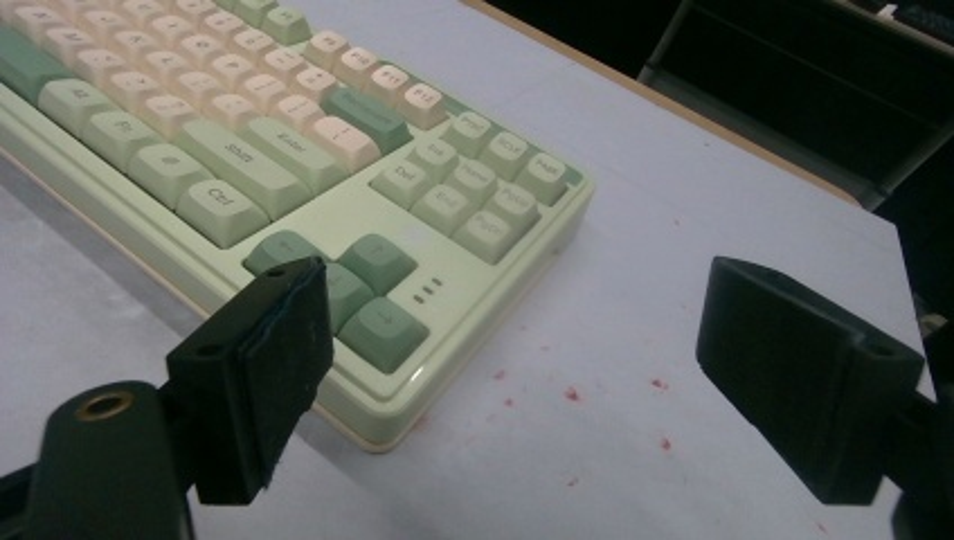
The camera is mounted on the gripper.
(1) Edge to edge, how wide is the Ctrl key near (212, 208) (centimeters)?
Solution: 2.2 centimetres.
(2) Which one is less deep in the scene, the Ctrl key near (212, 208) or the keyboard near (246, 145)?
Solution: The Ctrl key.
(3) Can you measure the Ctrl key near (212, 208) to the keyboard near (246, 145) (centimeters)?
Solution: 3.5 centimetres.
